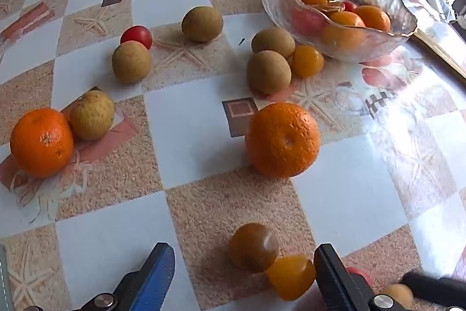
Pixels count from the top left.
Which of these is longer in real life, the large dimpled orange at (282,140) or the pale speckled fruit at (91,114)?
the large dimpled orange
To get to the pale speckled fruit at (91,114), must the small yellow tomato at (290,277) move right or left in the picture?
left
Determine if the smaller orange at (41,143) sits right or left of the brownish tomato at (253,246) in the picture.
left
Locate the pale speckled fruit at (91,114) first; is the large dimpled orange at (282,140) on its left or right side in the image?
right
Judging by the image, which way, down or up, should the brownish tomato at (253,246) go to reach the smaller orange at (41,143)?
up
